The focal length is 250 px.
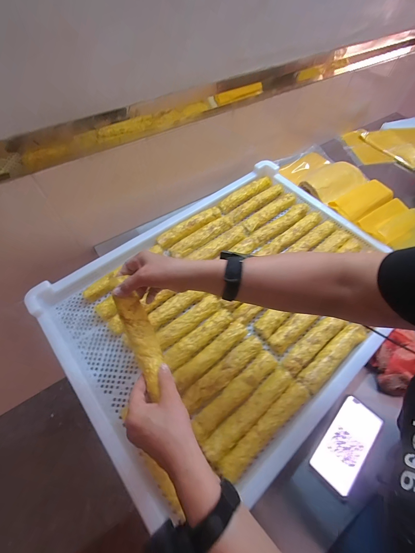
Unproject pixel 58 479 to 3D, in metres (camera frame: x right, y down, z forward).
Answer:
(-0.621, 0.846, 1.022)

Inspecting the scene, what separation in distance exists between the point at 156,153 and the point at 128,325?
0.473m

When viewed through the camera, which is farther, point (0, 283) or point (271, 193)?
point (271, 193)

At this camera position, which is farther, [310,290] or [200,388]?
[200,388]

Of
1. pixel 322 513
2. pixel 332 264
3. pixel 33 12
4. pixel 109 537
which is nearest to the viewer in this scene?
pixel 332 264

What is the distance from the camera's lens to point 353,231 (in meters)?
0.706

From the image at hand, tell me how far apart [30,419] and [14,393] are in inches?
5.71

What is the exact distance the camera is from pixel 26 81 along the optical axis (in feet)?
1.917

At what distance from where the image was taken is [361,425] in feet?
1.582

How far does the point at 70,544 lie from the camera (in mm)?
927

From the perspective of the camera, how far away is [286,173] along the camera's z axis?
85.7cm

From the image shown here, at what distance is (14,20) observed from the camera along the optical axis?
0.498 meters

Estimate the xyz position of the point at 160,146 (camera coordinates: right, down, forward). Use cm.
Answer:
(-12.1, -33.6, 63.6)

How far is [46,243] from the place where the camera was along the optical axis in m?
0.637

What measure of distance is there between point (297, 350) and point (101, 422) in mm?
413

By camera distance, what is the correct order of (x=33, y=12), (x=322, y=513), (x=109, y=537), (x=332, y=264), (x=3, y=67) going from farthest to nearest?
(x=109, y=537) > (x=322, y=513) > (x=3, y=67) > (x=33, y=12) > (x=332, y=264)

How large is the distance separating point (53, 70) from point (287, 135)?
0.857 m

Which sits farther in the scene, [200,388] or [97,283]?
[97,283]

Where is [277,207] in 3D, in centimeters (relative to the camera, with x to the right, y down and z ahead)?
(21.7, -21.4, 76.3)

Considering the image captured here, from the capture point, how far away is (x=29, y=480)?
1025mm

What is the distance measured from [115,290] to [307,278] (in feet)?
0.923

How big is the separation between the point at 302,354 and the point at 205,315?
0.226 metres

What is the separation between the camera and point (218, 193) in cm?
78.1
